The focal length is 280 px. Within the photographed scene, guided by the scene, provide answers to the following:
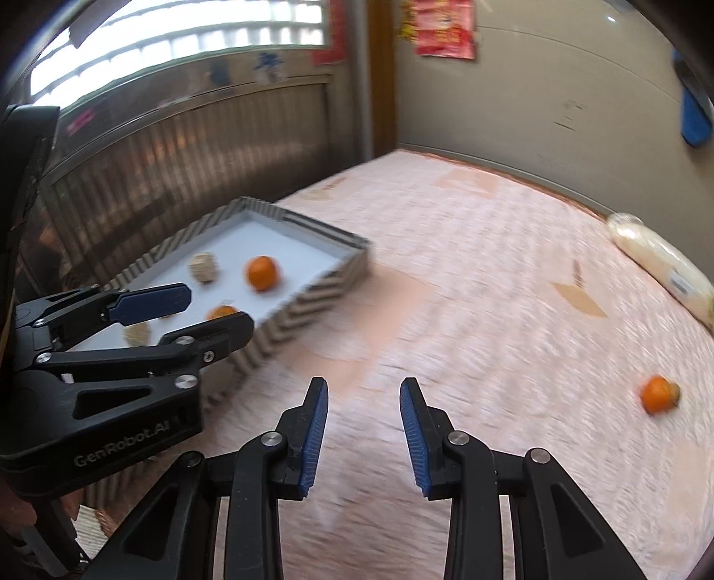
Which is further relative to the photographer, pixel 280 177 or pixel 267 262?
pixel 280 177

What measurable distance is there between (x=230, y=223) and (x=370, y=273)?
0.220 m

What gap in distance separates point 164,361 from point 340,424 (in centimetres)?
11.2

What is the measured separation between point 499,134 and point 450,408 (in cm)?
70.0

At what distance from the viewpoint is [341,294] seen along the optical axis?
0.227 meters

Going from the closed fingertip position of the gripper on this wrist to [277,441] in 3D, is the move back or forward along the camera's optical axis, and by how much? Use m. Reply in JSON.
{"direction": "back", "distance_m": 0.054}

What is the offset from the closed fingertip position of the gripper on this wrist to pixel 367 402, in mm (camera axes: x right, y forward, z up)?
(5, 40, -18)

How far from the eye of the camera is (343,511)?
0.404 ft

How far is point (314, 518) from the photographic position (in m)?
0.120

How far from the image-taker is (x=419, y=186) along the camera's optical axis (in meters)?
0.407

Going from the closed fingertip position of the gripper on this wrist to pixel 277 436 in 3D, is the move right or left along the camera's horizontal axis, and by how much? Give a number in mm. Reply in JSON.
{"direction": "left", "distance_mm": 26}

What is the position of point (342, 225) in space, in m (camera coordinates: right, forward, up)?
(-0.019, 0.320, 0.110)

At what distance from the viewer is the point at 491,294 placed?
23.0 centimetres

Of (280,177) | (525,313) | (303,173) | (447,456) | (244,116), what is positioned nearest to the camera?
(447,456)

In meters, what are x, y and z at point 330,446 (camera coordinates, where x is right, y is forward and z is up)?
(-0.016, 0.150, -0.077)

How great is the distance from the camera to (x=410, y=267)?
0.851ft

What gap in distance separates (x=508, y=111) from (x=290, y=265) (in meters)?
0.660

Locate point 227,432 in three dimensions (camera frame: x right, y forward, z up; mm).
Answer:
(-87, 156, -76)

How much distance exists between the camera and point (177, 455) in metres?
0.142

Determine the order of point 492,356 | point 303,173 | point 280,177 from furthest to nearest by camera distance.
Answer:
point 303,173, point 280,177, point 492,356

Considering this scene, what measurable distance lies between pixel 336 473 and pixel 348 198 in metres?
0.356

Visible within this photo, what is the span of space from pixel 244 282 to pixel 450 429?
236 mm

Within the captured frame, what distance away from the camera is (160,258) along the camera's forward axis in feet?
0.892

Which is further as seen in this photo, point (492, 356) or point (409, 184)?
point (409, 184)

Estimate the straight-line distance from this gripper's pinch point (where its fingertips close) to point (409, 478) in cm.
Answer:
6.1

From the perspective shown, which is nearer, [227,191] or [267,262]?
[267,262]

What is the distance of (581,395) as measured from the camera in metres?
0.154
